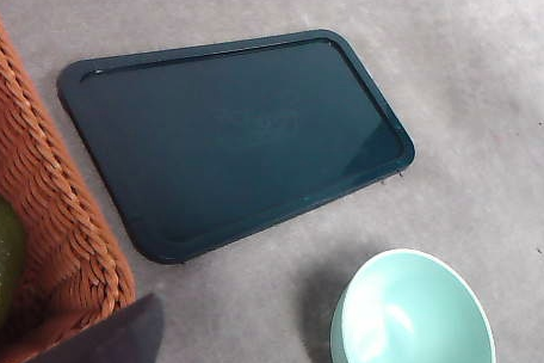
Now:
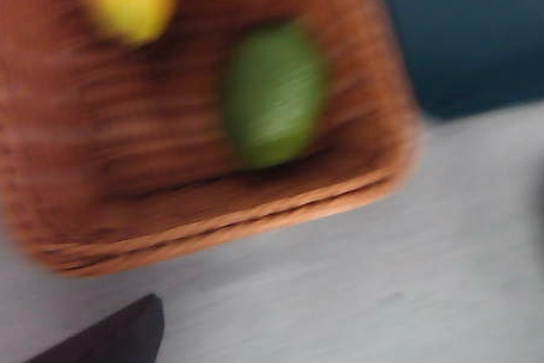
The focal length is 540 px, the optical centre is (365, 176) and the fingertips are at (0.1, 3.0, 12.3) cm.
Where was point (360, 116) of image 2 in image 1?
[71, 276]
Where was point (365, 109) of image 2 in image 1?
[74, 266]
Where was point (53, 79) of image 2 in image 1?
out of view
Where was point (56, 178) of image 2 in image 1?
out of view
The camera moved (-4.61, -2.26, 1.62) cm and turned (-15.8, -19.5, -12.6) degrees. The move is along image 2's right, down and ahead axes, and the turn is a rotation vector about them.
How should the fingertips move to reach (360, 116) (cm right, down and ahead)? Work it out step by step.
Same point in image 1: (71, 276)
Lens distortion: small
Without the rotation = (71, 276) rotated by (15.8, 19.5, 12.6) degrees = (281, 83)
Disparity in x = 281 - 360 = -79 px
Pixels from centre = 281 - 365 = -84 px
Depth = (focal length * move right - pixels from centre * move ahead) / disparity = (540 * (-4.61) - (-84) * 1.62) / (-79) = (-2489.4 - (-136.08)) / (-79) = -2353.32 / (-79) = 29.8 cm
Right of the camera = (x - centre x) * depth / focal length = (360 - 365) * 29.8 / 540 = -0.3 cm
Down from the camera = (y - centre y) * depth / focal length = (116 - 176) * 29.8 / 540 = -3.3 cm
From the fingertips = (right, down, depth) - fingertips = (-0.3, -3.3, 29.8) - (0.1, 3.0, 12.3) = (-0.4, -6.3, 17.5) cm
Would the fingertips close on that exact spot? no
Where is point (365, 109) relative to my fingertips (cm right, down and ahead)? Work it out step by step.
Same point in image 1: (74, 266)
Lens distortion: small
Without the rotation = (74, 266) rotated by (15.8, 19.5, 12.6) degrees = (284, 74)
Disparity in x = 284 - 365 = -81 px
Pixels from centre = 284 - 365 = -81 px
Depth = (focal length * move right - pixels from centre * move ahead) / disparity = (540 * (-4.61) - (-81) * 1.62) / (-81) = (-2489.4 - (-131.22)) / (-81) = -2358.18 / (-81) = 29.1 cm
Right of the camera = (x - centre x) * depth / focal length = (365 - 365) * 29.1 / 540 = 0.0 cm
Down from the camera = (y - centre y) * depth / focal length = (109 - 176) * 29.1 / 540 = -3.6 cm
From the fingertips = (right, down, depth) - fingertips = (0.0, -3.6, 29.1) - (0.1, 3.0, 12.3) = (-0.1, -6.6, 16.8) cm
Would the fingertips close on that exact spot? no
